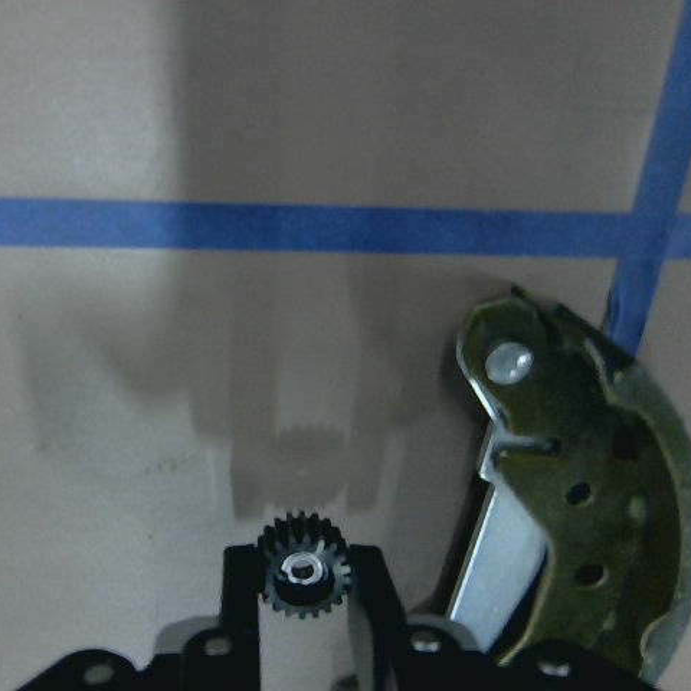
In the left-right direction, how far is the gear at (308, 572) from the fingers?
0.1 centimetres right
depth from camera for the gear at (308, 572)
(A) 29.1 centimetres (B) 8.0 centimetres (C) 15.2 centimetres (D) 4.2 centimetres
(C) 15.2 centimetres
